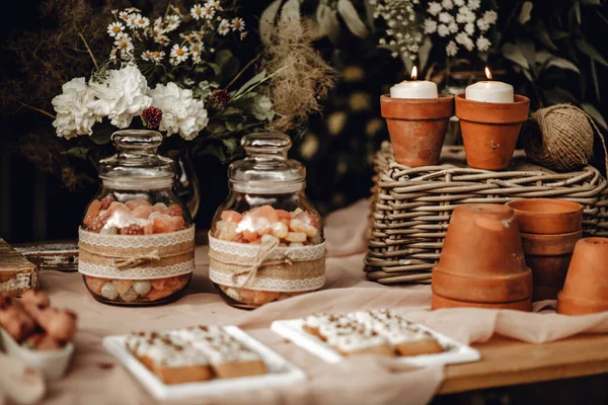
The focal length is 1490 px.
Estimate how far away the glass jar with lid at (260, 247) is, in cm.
155.4
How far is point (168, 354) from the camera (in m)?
1.32
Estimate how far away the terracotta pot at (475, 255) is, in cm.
148.6
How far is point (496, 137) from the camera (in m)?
1.61
